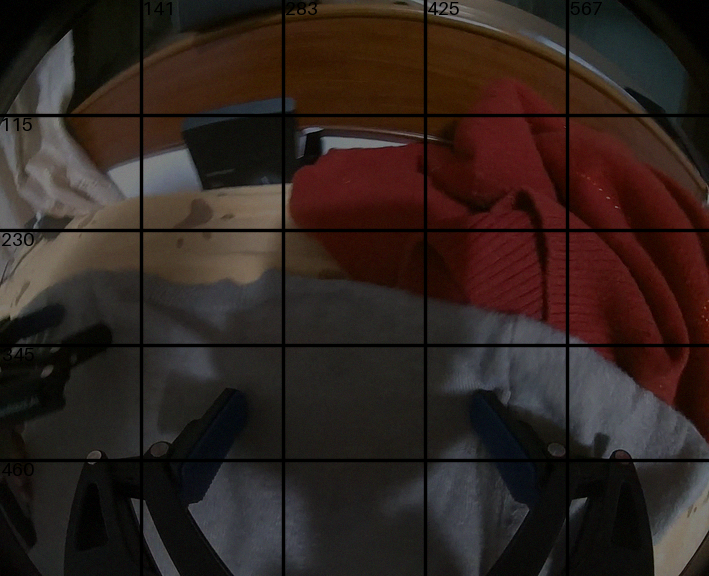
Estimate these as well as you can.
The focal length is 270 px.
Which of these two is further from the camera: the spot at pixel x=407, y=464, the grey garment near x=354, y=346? The grey garment near x=354, y=346.
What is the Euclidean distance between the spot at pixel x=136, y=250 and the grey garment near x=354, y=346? ~22.6 cm.
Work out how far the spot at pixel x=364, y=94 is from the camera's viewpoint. ~15.3 cm.
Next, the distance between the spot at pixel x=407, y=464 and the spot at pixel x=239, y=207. ~22.6 cm.
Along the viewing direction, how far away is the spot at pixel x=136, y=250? ~18.5 cm.
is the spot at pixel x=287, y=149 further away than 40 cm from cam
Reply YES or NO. NO.
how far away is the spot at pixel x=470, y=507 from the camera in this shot ~8.1 cm.
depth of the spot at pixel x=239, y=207 ~21.0 cm.
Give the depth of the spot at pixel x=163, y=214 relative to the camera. ~21.2 cm.
